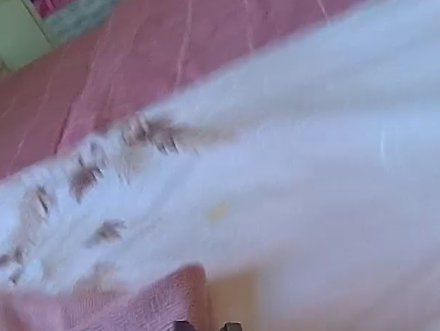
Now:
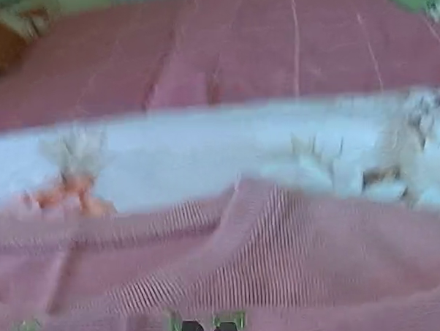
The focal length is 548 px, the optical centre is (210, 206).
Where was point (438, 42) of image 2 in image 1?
[316, 1]
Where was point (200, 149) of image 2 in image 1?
out of view
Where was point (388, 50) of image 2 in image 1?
[266, 27]
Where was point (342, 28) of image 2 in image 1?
[227, 17]
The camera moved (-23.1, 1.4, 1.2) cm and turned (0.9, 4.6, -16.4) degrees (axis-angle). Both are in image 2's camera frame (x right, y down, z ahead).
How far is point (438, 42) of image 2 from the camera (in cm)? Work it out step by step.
Same point in image 1: (316, 1)
Lens distortion: too large to triangulate
Depth by eye ≈ 99.1 cm
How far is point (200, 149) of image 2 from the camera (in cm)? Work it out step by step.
Same point in image 1: out of view, so can't triangulate
Depth by eye ≈ 31.3 cm
